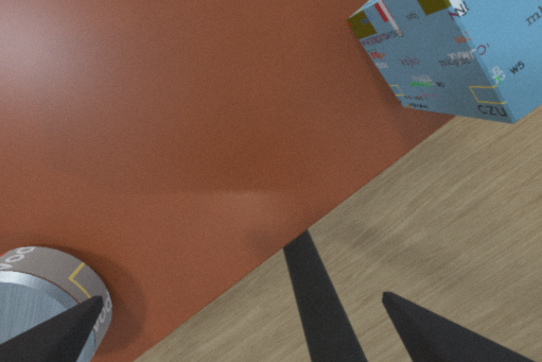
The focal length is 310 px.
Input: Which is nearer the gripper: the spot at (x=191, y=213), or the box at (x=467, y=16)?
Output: the spot at (x=191, y=213)
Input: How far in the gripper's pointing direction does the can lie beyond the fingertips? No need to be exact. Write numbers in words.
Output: four centimetres
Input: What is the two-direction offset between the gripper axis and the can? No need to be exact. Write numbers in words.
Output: left twelve centimetres, down four centimetres
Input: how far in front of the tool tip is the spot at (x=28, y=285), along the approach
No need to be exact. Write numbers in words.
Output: four centimetres
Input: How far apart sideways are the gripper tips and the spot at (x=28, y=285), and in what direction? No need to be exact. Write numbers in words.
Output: left eleven centimetres
